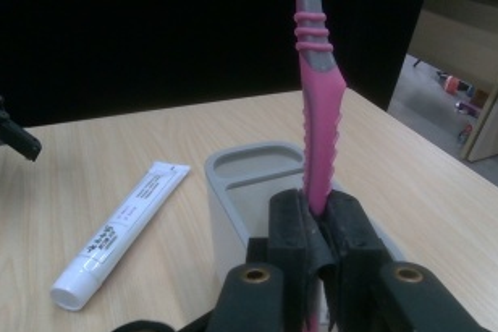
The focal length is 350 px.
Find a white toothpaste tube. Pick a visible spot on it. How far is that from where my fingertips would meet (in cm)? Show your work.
Where the fingertips would meet: at (305, 215), depth ~ 11.2 cm
White toothpaste tube: at (76, 285), depth ~ 25.8 cm
Forward = object depth - fingertip depth = 25.8 - 11.2 = 14.6 cm
Right of the fingertips ~ -15.7 cm
Down from the fingertips ~ 6.1 cm
Total distance = sqrt(forward**2 + right**2 + down**2) = sqrt(14.6**2 + (-15.7)**2 + 6.1**2) = 22.3 cm
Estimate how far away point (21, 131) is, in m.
0.351
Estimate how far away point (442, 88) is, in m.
2.330
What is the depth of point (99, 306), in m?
0.276
